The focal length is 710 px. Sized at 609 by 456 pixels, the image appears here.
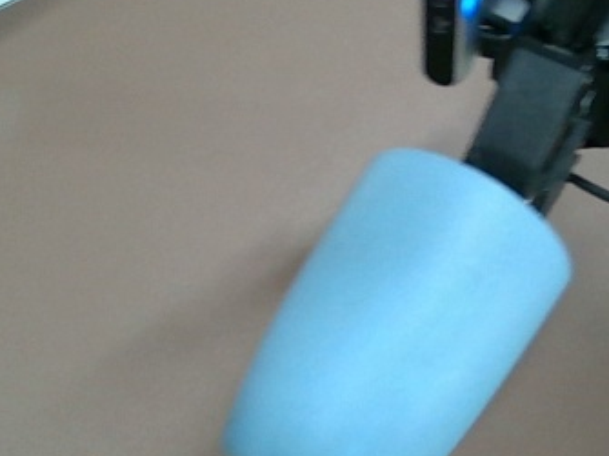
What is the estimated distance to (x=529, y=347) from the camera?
60.5 cm

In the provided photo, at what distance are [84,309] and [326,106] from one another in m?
0.273

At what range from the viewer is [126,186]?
594mm

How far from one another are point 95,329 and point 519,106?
38.9 cm

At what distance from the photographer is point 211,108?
0.628m

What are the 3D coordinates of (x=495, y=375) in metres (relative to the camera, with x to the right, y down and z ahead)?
(0.059, 0.046, 0.213)

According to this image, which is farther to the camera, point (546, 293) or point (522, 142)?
point (522, 142)

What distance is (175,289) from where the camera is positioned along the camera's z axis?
22.59 inches

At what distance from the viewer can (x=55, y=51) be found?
0.621m

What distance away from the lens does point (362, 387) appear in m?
0.199

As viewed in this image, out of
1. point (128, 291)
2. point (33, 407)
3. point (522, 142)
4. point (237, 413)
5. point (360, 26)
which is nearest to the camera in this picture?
point (237, 413)

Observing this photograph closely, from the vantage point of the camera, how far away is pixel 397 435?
0.198m

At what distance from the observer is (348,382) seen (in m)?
0.199

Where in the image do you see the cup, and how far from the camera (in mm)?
(397,342), 203 mm

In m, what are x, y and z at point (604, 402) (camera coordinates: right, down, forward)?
(0.265, 0.154, 0.600)

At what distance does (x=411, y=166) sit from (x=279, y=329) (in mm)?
68

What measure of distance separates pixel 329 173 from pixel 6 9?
0.311m

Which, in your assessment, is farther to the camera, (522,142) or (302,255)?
(302,255)
